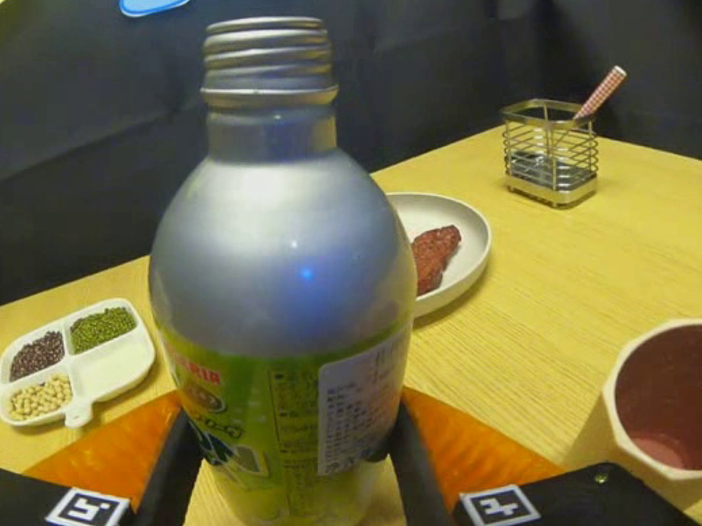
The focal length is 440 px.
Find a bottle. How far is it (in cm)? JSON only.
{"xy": [280, 250], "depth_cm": 8.0}
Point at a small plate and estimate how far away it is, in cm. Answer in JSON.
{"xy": [425, 210], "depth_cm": 40.6}
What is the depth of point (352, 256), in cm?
8.3
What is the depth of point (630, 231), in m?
0.300
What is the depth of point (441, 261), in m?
0.319
